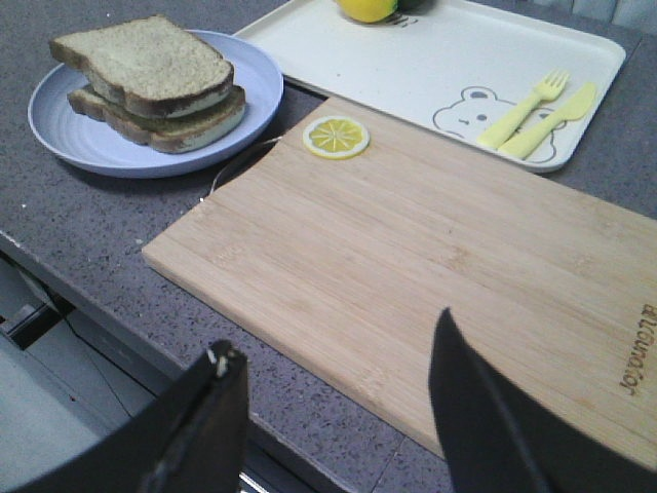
**For a narrow frame that holds only half the photo, left or right, which half should go in so the sandwich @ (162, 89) is excluded?
a: right
b: left**
a

**When adding a border on one side to centre the sandwich, which side is left without a border, left or right?
a: right
b: left**
a

